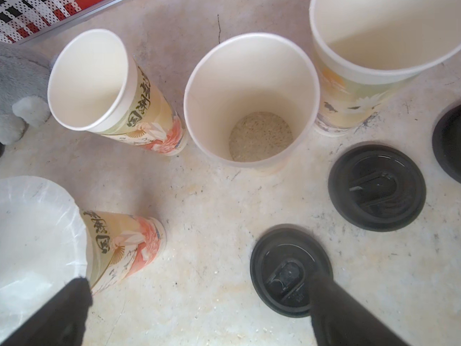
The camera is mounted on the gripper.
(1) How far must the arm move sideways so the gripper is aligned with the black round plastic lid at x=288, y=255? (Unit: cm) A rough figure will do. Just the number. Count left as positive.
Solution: -10
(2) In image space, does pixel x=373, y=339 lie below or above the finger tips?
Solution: Below.
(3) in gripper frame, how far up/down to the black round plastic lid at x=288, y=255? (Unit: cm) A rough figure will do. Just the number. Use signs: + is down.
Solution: 12
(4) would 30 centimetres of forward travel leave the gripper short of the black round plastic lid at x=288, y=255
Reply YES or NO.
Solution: NO.
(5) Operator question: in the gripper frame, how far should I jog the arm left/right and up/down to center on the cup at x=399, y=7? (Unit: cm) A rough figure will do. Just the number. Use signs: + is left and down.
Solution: [-13, -10]
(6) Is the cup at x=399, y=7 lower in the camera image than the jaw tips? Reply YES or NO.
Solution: NO.
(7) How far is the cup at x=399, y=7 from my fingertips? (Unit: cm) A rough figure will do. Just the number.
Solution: 20
